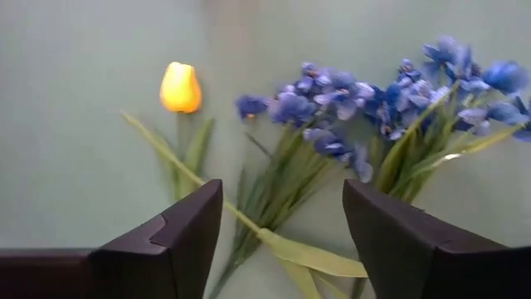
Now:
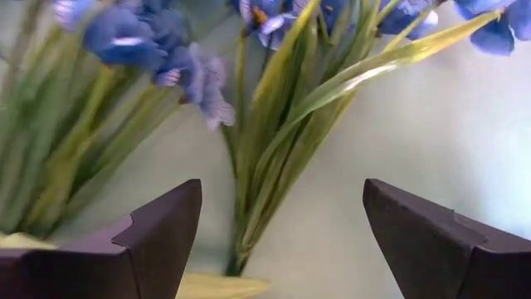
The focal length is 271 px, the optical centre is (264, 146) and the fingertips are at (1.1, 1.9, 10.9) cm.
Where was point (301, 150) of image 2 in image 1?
[408, 194]
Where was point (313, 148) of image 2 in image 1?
[415, 193]
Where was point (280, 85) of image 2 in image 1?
[394, 161]
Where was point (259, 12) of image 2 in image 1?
[388, 129]
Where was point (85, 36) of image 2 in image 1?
[314, 143]
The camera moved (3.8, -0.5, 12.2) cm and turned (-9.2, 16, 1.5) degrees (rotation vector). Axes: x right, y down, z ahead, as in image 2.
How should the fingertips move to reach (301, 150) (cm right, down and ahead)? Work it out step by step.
Same point in image 1: (408, 194)
Lens distortion: small, but the parallax is too slight for a reliable depth
Depth by eye: about 12.9 cm
Right of the camera = (x - centre x) * depth / focal length = (301 - 264) * 12.9 / 271 = 1.8 cm
Down from the camera = (y - centre y) * depth / focal length = (150 - 146) * 12.9 / 271 = 0.2 cm
From the fingertips = (right, down, depth) - fingertips = (1.8, 0.2, 12.9) - (1.1, 1.9, 10.9) = (0.7, -1.7, 2.0) cm
Between the fingers? no
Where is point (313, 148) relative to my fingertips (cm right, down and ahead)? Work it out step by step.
Same point in image 1: (415, 193)
Lens distortion: small, but the parallax is too slight for a reliable depth
Depth by eye: about 13.2 cm
Right of the camera = (x - centre x) * depth / focal length = (313 - 264) * 13.2 / 271 = 2.4 cm
Down from the camera = (y - centre y) * depth / focal length = (148 - 146) * 13.2 / 271 = 0.1 cm
From the fingertips = (right, down, depth) - fingertips = (2.4, 0.1, 13.2) - (1.1, 1.9, 10.9) = (1.3, -1.8, 2.3) cm
Between the fingers? no
